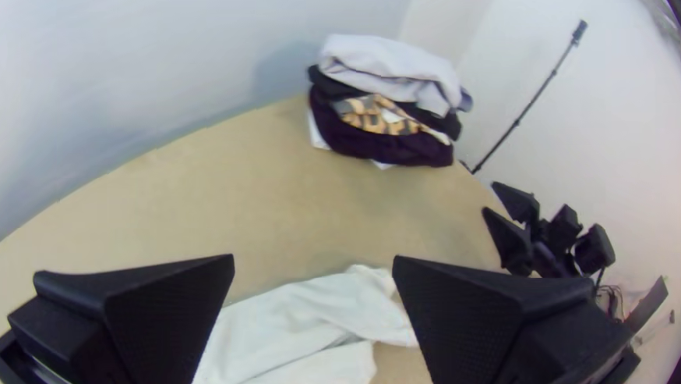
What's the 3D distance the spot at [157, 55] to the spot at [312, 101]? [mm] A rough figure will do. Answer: 331 millimetres.
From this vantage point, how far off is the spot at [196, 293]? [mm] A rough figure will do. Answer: 70 millimetres.
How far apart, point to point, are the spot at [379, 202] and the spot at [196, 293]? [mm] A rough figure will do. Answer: 424 millimetres.
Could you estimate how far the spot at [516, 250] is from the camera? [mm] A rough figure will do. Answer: 285 millimetres.
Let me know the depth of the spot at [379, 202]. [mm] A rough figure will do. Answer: 478 millimetres.
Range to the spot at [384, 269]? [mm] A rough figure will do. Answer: 397 millimetres.
